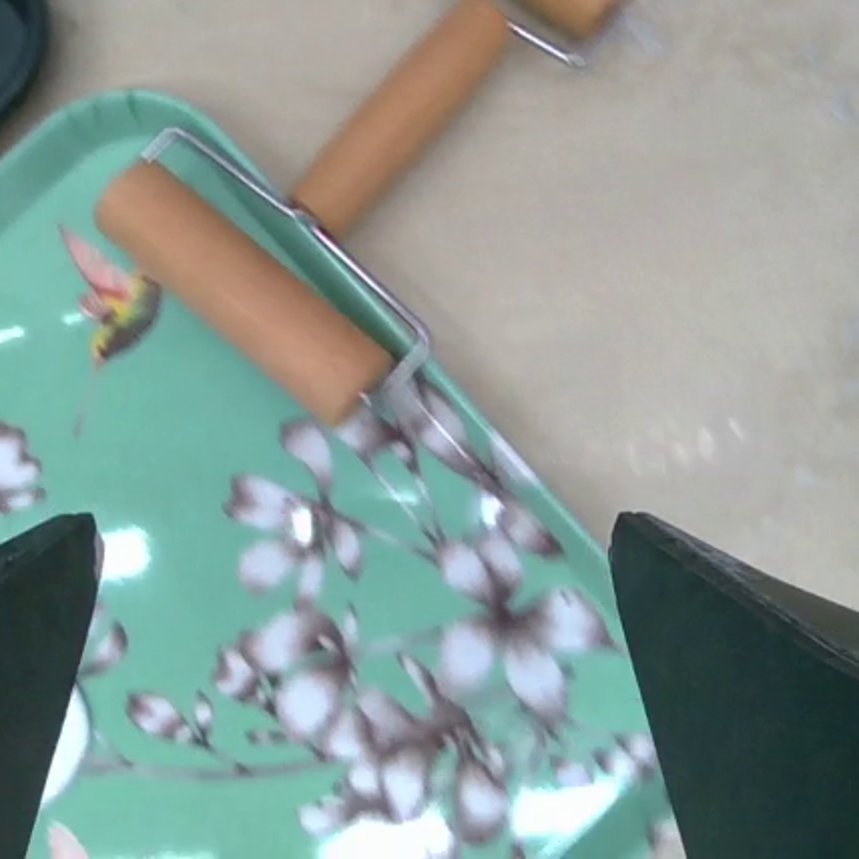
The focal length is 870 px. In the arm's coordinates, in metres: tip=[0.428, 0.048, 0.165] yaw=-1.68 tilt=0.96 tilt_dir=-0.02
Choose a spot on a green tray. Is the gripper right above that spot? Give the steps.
Green tray: pixel (358, 697)
Going straight down, the gripper lands at: (413, 527)
Offset right in the image ≈ -0.019 m
Offset up in the image ≈ -0.055 m
Image right, in the arm's axes = (cos(yaw), sin(yaw)) = (cos(-1.68), sin(-1.68)) = (-0.109, -0.994)
Image up, in the arm's axes = (-sin(yaw), cos(yaw)) = (0.994, -0.109)
Move = offset right × image right + offset up × image up = -0.019 × (-0.109, -0.994) + (-0.055) × (0.994, -0.109) = (-0.053, 0.025) m
Goal = tip + move = (0.428, 0.048) + (-0.053, 0.025) = (0.375, 0.073) m
Distance to move = √((-0.053)² + 0.025²) = 0.059 m
Lined up (within 0.02 m)? 0.059 ≥ 0.02, so no
